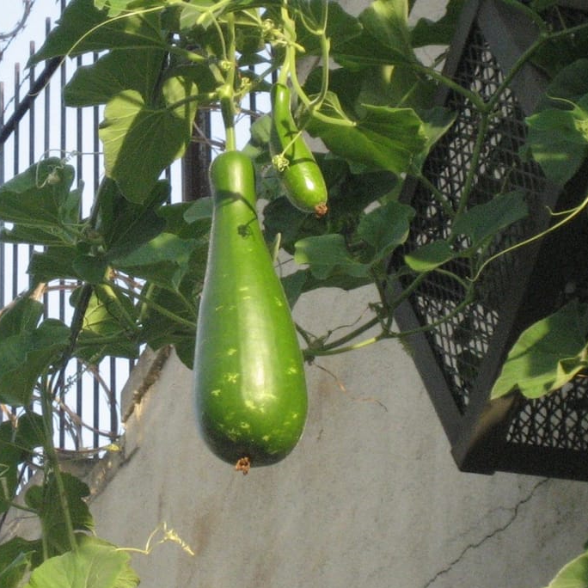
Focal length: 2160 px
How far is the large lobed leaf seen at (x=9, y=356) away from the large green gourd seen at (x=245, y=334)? about 0.73 metres
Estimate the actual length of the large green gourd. about 0.32 metres
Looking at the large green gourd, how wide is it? about 0.10 metres
